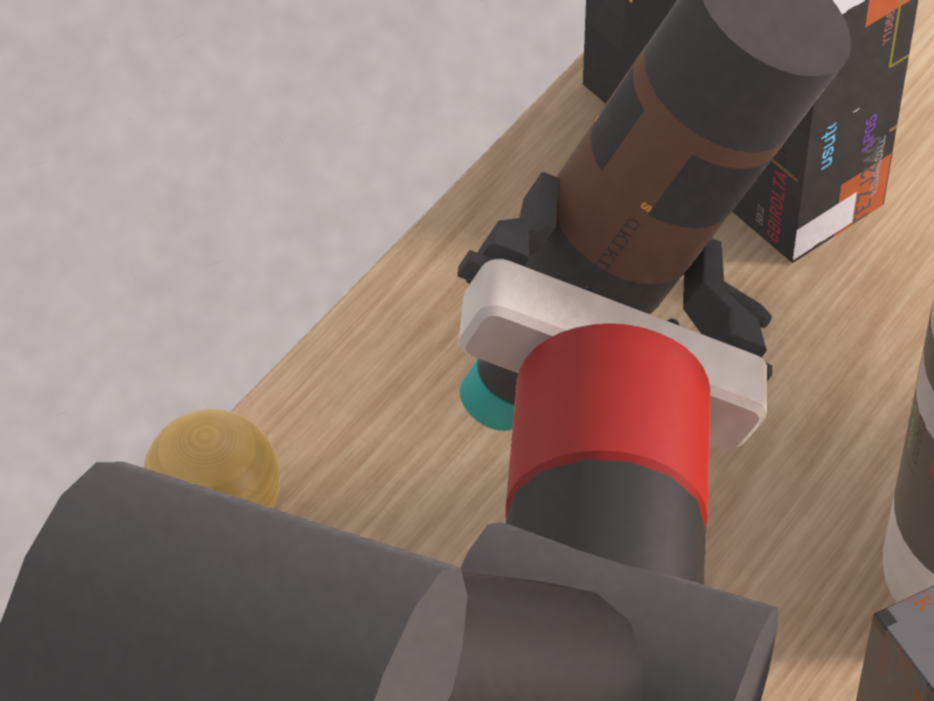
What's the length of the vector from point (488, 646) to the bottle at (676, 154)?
26.1 cm
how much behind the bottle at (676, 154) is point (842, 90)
20.1 cm
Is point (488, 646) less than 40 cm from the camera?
no
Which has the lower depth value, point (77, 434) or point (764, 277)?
point (764, 277)
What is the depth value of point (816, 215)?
117.9 cm
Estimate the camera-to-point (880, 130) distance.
116.8 cm
